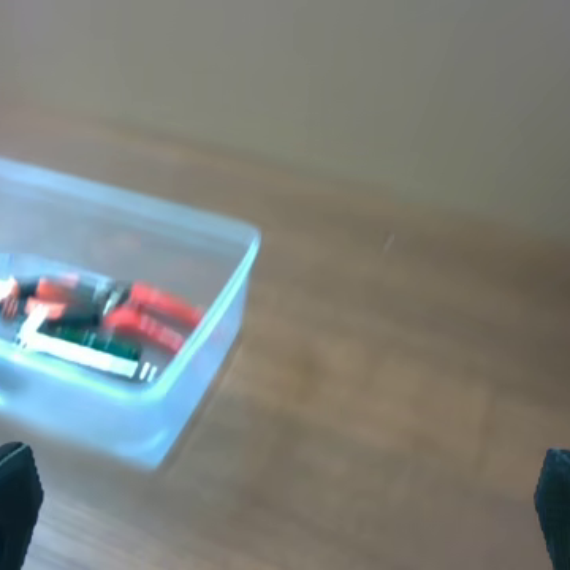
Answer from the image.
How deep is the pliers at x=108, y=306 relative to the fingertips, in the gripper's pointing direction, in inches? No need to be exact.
13 in

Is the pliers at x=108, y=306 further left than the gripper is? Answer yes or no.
Yes

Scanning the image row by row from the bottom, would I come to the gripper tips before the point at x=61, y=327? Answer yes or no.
Yes

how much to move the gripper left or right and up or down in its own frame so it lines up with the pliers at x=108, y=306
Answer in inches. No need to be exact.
6 in to the left, 5 in down

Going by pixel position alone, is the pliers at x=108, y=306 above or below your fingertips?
Above

